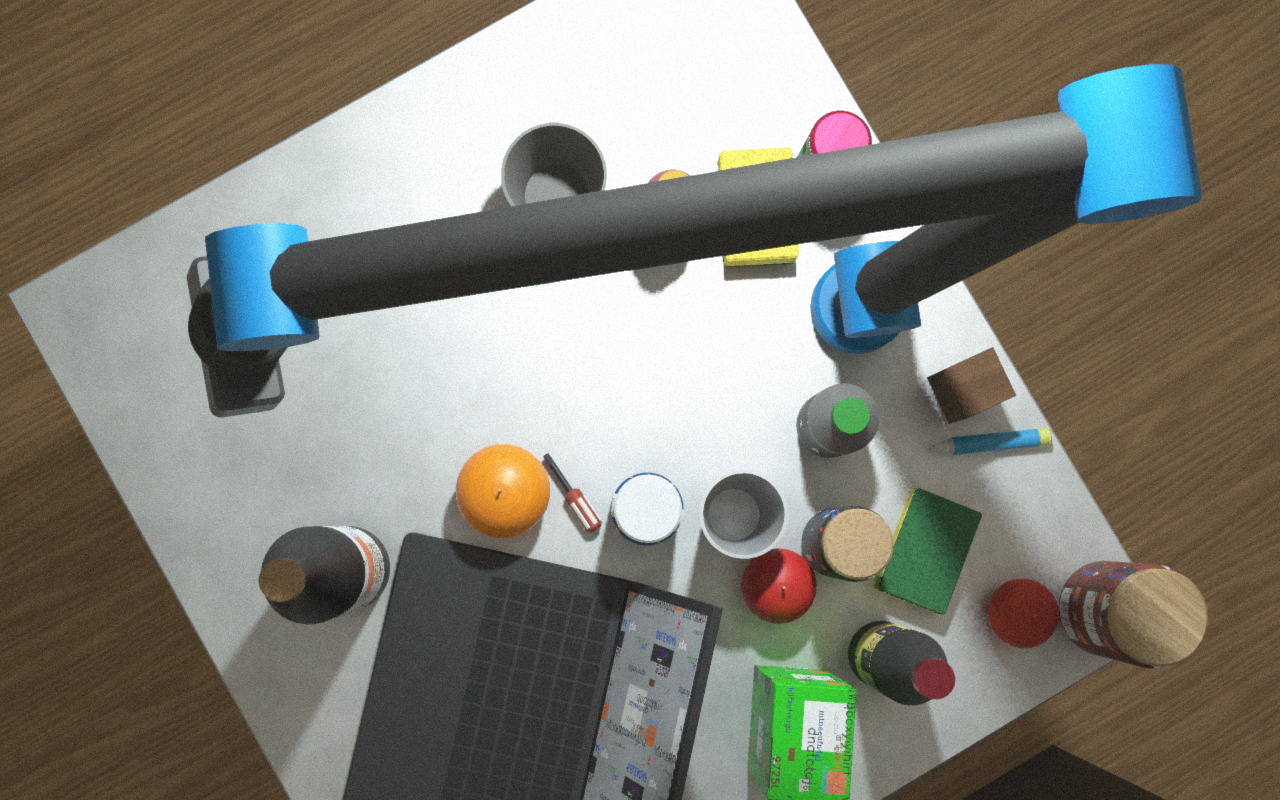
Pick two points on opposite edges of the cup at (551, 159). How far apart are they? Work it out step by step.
True size: about 8.8 cm
Endpoints: (501, 169), (601, 151)
Size in the image = sqrt((601 - 501)^2 + (169 - 151)^2) = 102 px
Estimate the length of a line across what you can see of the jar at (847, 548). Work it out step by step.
True size: about 6.0 cm
Endpoints: (847, 506), (847, 580)
Size in the image = 580 - 506 = 74 px
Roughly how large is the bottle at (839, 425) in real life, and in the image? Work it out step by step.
True size: about 5.8 cm
Endpoints: (822, 390), (852, 452)
Size in the image = sqrt((852 - 822)^2 + (452 - 390)^2) = 69 px
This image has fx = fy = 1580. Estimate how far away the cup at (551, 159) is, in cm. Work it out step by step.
Distance from the camera = focal length * true size / size in the image = 1580 * 8.8 / 102 = 136.3 cm
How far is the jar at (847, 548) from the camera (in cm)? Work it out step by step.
Distance from the camera = focal length * true size / size in the image = 1580 * 6.0 / 74 = 128.1 cm
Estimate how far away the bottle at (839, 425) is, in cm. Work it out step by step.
Distance from the camera = focal length * true size / size in the image = 1580 * 5.8 / 69 = 132.8 cm
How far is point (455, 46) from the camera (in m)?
1.455
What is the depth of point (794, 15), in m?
1.465
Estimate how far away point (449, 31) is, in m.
2.365
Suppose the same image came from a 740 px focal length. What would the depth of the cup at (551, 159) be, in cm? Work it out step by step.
Distance from the camera = focal length * true size / size in the image = 740 * 8.8 / 102 = 63.8 cm
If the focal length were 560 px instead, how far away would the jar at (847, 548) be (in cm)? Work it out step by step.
Distance from the camera = focal length * true size / size in the image = 560 * 6.0 / 74 = 45.4 cm
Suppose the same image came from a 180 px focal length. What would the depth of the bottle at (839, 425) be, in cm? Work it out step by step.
Distance from the camera = focal length * true size / size in the image = 180 * 5.8 / 69 = 15.1 cm
